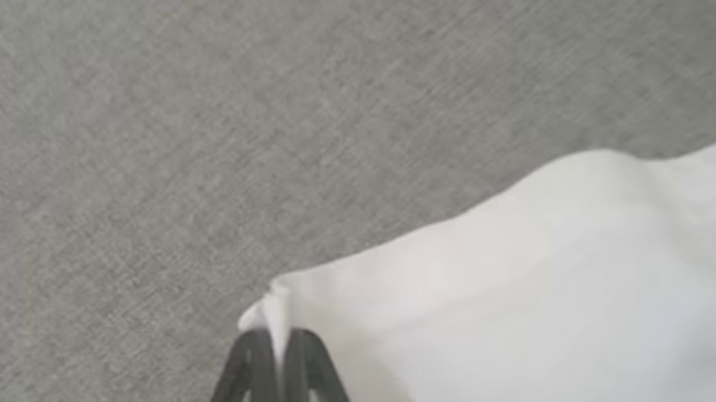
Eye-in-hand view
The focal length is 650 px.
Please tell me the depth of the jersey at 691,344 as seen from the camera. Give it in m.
0.117

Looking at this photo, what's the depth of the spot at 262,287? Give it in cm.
12.4

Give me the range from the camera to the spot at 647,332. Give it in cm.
11.9

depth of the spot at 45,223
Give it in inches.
5.1

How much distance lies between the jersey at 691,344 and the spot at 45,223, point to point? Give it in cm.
12.5

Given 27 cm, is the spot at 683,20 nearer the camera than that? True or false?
True.

